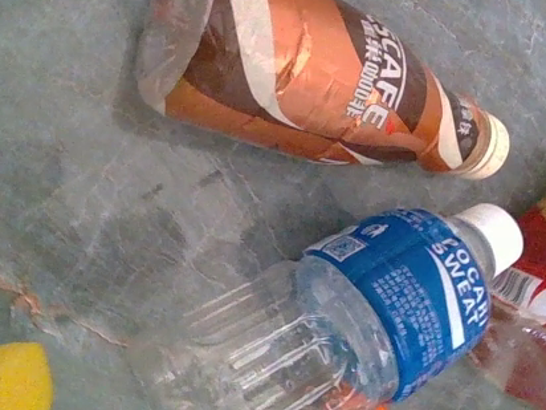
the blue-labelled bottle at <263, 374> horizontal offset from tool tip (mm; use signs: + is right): -12
